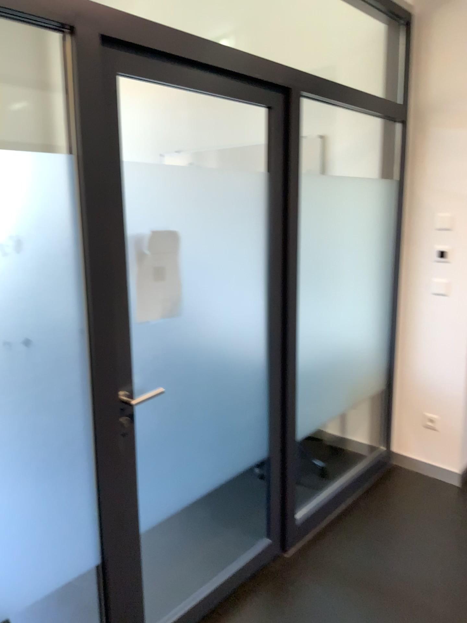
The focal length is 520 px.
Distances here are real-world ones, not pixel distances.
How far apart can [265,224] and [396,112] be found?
1.18m

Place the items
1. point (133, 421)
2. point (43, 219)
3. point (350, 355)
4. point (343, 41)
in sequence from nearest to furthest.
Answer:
1. point (43, 219)
2. point (133, 421)
3. point (350, 355)
4. point (343, 41)

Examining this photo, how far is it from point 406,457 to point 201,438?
1810 millimetres

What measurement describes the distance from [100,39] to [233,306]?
3.30 ft

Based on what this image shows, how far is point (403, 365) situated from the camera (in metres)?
3.15

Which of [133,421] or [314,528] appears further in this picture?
[314,528]

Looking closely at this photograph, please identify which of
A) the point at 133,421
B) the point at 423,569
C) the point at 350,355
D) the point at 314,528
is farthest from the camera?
the point at 350,355

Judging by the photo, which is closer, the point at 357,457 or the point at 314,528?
the point at 314,528

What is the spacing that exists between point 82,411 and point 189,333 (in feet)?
1.55

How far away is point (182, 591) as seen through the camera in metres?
2.17

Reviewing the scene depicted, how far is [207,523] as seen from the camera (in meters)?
2.68

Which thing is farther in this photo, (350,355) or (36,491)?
(350,355)

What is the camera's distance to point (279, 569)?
2.34 meters

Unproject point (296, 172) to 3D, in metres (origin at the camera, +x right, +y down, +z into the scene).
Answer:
(0.26, -0.54, 2.12)

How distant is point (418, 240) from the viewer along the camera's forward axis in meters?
2.97

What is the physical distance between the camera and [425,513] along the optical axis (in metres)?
2.75

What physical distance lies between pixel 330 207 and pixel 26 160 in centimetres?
180

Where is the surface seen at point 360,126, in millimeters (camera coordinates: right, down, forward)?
(764, -1067, 3127)

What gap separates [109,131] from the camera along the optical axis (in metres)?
1.43

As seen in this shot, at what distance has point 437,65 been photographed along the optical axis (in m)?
2.79

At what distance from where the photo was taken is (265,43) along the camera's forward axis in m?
3.29

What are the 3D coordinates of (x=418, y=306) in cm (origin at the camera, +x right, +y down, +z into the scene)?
(108, 1, 303)

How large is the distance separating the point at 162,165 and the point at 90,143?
318mm
